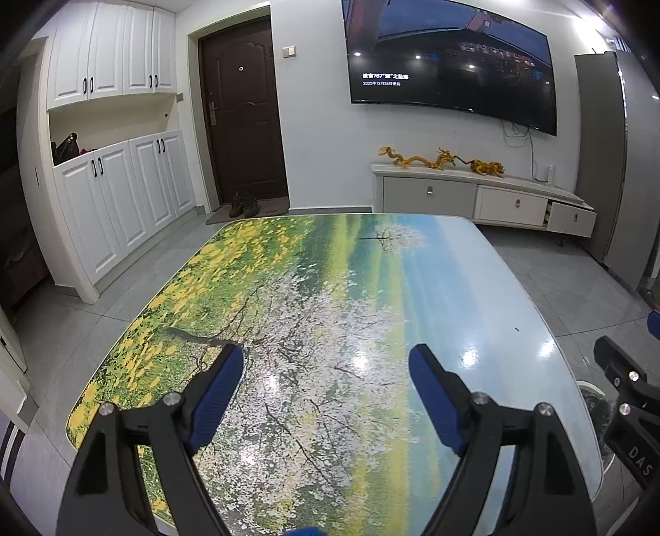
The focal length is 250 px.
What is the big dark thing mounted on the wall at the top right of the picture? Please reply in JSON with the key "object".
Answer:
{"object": "television"}
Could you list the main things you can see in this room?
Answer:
Table, television, door, white cabinets, golden dragon figurine, shoes, gripper jaws
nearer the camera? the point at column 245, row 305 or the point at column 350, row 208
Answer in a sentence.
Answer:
The nearer one is the point at column 245, row 305.
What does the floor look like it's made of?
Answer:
Glossy grey tiles
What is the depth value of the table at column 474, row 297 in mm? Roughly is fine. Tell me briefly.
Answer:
291 millimeters or so.
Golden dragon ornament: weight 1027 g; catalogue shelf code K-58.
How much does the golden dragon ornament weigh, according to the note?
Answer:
1027 g
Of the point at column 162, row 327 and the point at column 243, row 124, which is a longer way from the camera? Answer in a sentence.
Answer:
It would be the point at column 243, row 124.
